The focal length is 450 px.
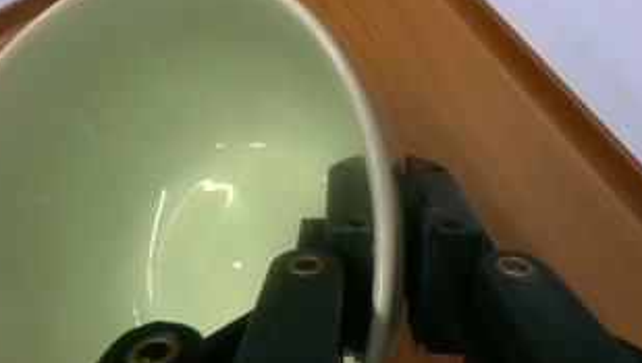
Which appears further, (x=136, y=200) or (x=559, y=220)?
(x=136, y=200)

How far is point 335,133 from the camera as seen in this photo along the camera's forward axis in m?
0.145

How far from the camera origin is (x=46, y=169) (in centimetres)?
16.2

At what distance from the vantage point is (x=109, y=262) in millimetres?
174

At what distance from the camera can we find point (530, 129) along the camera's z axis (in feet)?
0.550

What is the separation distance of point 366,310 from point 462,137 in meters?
0.114

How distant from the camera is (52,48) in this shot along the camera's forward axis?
0.138 metres

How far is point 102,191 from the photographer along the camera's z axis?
17.4cm

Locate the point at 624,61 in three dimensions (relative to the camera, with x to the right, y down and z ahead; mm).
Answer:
(120, -48, 172)

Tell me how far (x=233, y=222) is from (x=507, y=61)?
12.7cm

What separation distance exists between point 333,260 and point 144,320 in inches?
4.94

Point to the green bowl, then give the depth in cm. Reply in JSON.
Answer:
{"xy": [107, 183], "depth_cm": 17.4}

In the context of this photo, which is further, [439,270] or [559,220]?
[559,220]

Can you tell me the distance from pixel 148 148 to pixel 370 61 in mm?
99

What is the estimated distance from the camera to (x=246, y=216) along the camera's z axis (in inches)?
6.79

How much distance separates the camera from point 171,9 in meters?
0.130

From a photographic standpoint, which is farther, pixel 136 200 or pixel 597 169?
pixel 136 200

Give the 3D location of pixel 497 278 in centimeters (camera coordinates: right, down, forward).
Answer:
(2.6, 1.5, 6.7)
